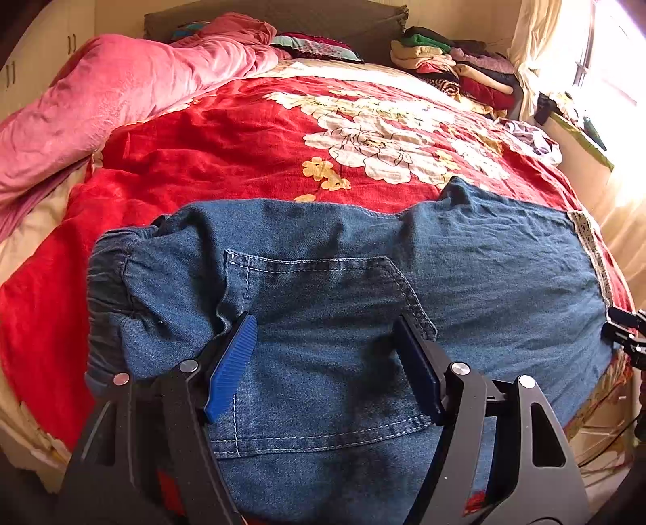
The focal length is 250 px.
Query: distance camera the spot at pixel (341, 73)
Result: Its depth is about 69.9 centimetres.
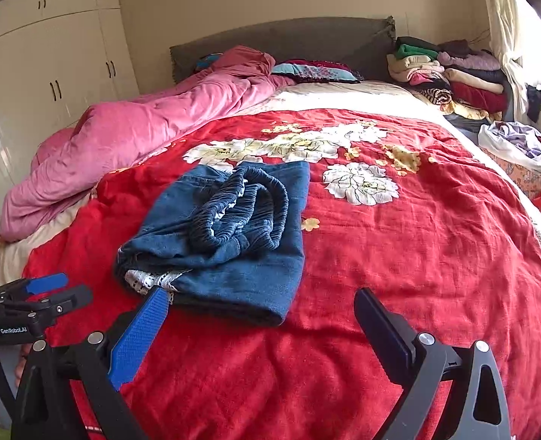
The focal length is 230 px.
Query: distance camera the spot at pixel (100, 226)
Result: Its depth is about 32.6 centimetres.
